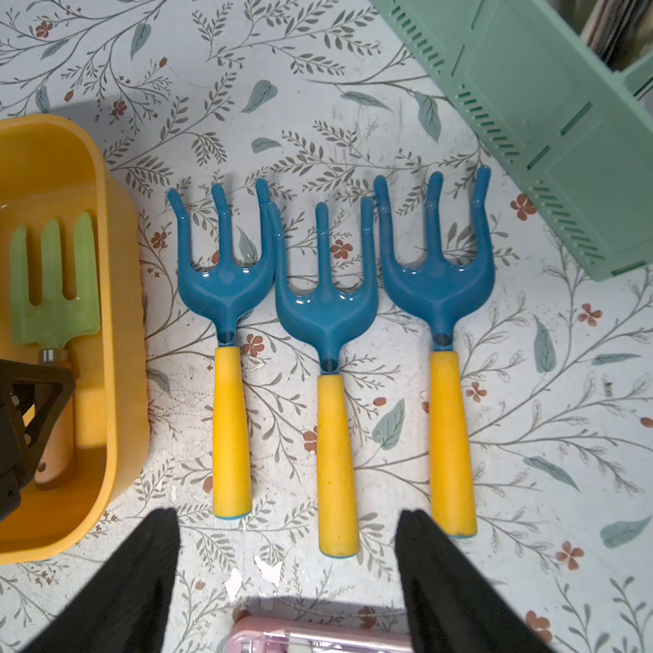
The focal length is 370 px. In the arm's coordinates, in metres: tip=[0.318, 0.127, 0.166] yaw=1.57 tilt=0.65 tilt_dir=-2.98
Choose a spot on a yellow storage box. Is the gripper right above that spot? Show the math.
Yellow storage box: at (107, 226)
Spot straight below the gripper: (321, 448)
Gap right in the image ~ -0.127 m
Gap up in the image ~ 0.125 m
Image right, in the arm's axes = (cos(yaw), sin(yaw)) = (cos(1.57), sin(1.57)) = (0.001, 1.000)
Image up, in the arm's axes = (-sin(yaw), cos(yaw)) = (-1.000, 0.001)
Move = gap right * image right + gap up * image up = -0.127 * (0.001, 1.000) + 0.125 * (-1.000, 0.001) = (-0.125, -0.127) m
New position = tip + move = (0.318, 0.127) + (-0.125, -0.127) = (0.193, 0.000) m
Length of the move = sqrt((-0.125)**2 + (-0.127)**2) = 0.178 m
Lined up (within 0.02 m)? 0.178 >= 0.02, so no
